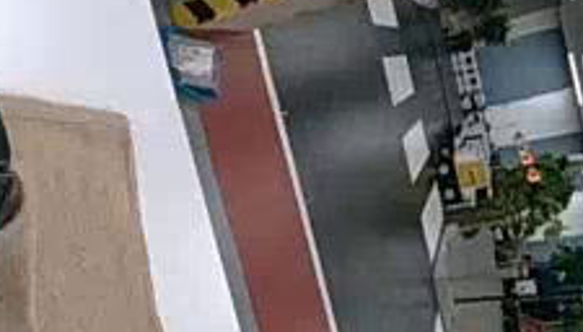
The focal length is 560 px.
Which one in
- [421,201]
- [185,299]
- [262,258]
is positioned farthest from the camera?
[421,201]

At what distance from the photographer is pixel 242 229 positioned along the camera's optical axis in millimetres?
2453

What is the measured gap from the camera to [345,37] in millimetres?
5103

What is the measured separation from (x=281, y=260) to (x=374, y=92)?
131.23 inches

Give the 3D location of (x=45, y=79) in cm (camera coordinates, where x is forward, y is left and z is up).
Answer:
(39.7, 18.4, 6.5)

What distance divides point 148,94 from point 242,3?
5.683 feet

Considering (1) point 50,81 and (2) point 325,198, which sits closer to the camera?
(1) point 50,81

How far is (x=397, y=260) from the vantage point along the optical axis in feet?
17.14

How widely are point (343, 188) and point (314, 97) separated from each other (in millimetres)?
682

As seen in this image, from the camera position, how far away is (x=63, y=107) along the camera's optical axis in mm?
391

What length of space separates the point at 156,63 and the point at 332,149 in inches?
139.59

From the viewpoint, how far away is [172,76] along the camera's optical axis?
2056 millimetres

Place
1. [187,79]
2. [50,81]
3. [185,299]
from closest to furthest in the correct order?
[50,81] < [185,299] < [187,79]

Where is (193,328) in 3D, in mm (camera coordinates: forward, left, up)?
(507, 91, -149)

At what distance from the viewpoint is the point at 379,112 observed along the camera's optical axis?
19.209ft

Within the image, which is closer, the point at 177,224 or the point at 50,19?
the point at 50,19

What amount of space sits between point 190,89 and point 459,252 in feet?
23.35

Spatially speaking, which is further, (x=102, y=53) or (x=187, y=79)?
(x=187, y=79)

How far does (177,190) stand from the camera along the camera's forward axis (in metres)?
0.53

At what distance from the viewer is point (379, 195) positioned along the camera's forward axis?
198.86 inches

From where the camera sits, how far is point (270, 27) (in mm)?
3352

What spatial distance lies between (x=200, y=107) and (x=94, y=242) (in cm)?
196.2

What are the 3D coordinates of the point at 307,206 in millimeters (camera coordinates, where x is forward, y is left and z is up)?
(3328, -76, -234)
